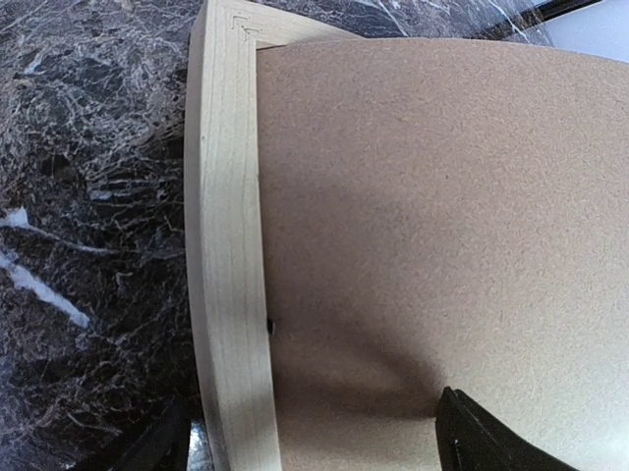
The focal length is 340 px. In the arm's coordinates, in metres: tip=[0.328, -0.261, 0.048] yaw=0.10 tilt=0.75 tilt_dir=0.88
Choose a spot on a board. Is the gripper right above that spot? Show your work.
Board: pixel (423, 196)
Spot straight below the gripper: (304, 409)
Gap right in the picture: about 0.029 m
Gap up in the picture: about 0.065 m
Picture right, in the arm's axes = (cos(yaw), sin(yaw)) = (cos(0.10), sin(0.10)) = (0.995, 0.100)
Picture up, in the arm's axes = (-sin(yaw), cos(yaw)) = (-0.100, 0.995)
Move = gap right * picture right + gap up * picture up = 0.029 * (0.995, 0.100) + 0.065 * (-0.100, 0.995) = (0.022, 0.068) m
Target = tip + move = (0.328, -0.261) + (0.022, 0.068) = (0.350, -0.193) m
Distance to move = sqrt(0.022^2 + 0.068^2) = 0.071 m
Lined up (within 0.02 m)? 0.071 >= 0.02, so no
